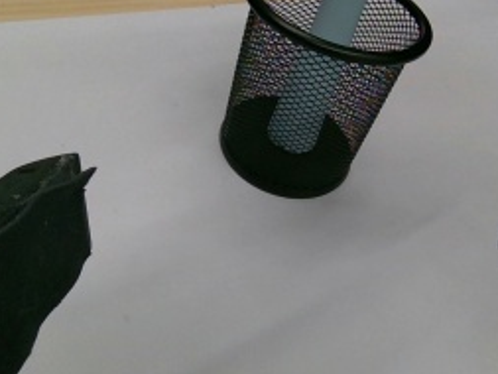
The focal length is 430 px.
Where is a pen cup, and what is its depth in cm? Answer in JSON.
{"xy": [311, 85], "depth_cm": 18.6}
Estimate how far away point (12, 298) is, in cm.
6.4
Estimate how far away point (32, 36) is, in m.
0.285
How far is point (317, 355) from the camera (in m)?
0.188
